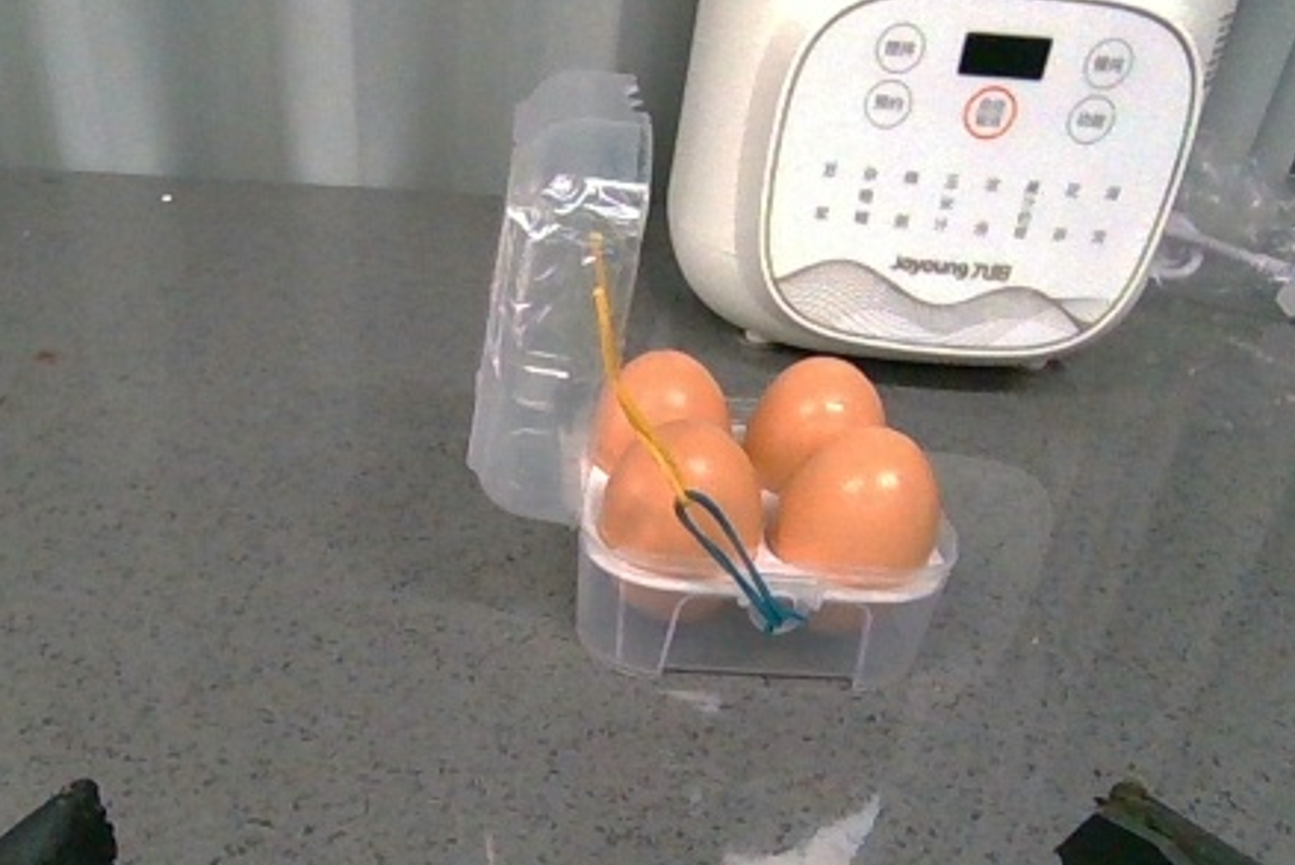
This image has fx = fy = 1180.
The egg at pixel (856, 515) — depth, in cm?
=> Around 29.6 centimetres.
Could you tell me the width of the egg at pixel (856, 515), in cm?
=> About 3.9 centimetres, judging by the image.
